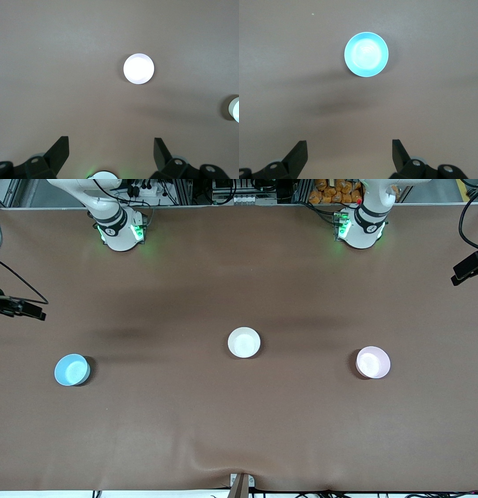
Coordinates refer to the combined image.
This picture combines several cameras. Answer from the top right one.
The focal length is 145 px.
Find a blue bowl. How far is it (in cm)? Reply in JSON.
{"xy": [366, 54], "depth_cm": 42.7}
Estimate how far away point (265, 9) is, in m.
0.408
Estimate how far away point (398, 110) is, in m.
0.473
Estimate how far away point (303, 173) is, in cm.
55.1
